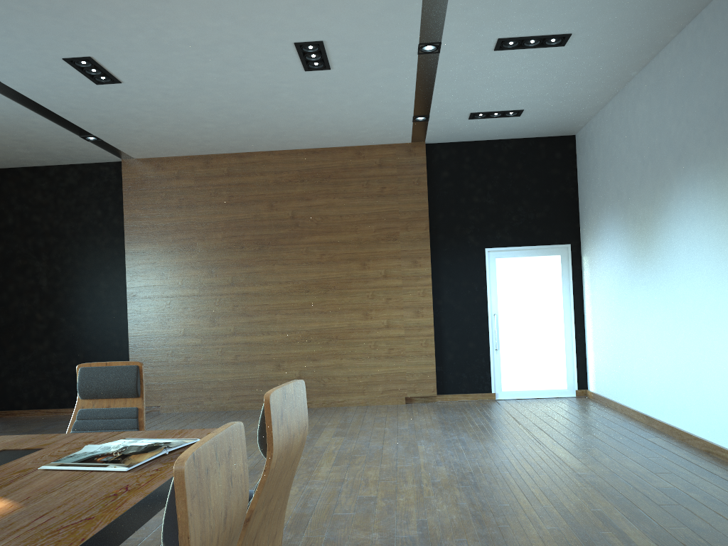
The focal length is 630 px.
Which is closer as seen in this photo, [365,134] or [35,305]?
[365,134]

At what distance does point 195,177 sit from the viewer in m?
9.13

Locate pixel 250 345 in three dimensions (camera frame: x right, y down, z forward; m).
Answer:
(-1.63, 0.62, 9.07)

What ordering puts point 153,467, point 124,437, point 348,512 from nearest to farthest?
point 153,467, point 124,437, point 348,512

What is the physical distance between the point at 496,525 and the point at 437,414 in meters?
4.11

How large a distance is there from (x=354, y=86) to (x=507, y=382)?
15.3ft

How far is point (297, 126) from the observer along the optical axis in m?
7.94

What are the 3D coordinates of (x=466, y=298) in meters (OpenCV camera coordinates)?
(1.46, -0.06, 9.01)

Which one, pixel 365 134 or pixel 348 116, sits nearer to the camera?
pixel 348 116

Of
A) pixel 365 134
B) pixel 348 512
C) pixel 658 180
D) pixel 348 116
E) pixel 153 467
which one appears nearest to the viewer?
pixel 153 467

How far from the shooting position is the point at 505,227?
29.5 feet

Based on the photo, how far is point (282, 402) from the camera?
6.53 feet

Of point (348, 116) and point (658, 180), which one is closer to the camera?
point (658, 180)

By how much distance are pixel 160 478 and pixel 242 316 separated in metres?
6.96

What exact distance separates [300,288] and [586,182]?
421cm

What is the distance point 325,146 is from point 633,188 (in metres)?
4.19

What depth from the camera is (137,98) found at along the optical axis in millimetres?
6703

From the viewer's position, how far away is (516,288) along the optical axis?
8996 millimetres

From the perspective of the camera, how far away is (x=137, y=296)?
9167mm

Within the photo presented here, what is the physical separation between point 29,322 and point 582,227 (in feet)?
26.8

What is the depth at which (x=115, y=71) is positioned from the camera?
5.95 meters

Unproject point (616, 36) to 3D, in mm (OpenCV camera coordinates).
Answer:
(2272, -2387, 5662)

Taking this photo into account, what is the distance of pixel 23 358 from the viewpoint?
30.7 ft
